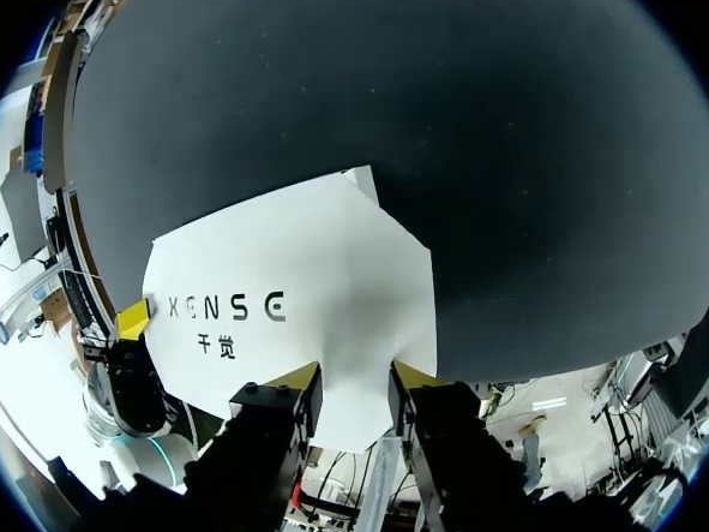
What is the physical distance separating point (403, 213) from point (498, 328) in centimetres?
11.2

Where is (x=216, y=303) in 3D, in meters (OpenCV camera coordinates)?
(-0.084, 0.022, 0.137)

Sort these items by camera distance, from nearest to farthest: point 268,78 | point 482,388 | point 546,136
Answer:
1. point 546,136
2. point 268,78
3. point 482,388

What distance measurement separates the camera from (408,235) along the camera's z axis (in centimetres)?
11.5

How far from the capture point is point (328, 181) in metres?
0.119

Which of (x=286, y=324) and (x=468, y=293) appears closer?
(x=286, y=324)

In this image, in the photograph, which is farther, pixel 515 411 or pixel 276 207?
pixel 515 411

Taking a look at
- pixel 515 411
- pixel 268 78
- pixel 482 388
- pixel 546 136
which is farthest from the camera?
pixel 515 411

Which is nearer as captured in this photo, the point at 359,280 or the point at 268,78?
the point at 359,280

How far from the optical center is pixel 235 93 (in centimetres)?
14.6

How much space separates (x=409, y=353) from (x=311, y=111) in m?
0.155

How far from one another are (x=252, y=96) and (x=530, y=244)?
0.722 ft

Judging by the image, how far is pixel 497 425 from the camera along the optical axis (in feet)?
4.071

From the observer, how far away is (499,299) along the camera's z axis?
0.514ft

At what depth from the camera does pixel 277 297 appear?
123 mm

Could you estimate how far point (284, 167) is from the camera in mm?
163

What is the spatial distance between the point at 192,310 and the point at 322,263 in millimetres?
102

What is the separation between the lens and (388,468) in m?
0.694

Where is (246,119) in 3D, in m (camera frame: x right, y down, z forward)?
(-0.081, -0.110, 0.154)

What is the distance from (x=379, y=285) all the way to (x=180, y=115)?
0.237 metres

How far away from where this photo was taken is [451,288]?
0.164 meters

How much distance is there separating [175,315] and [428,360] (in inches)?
6.80

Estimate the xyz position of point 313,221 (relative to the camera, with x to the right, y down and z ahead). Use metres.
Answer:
(-0.020, -0.021, 0.120)
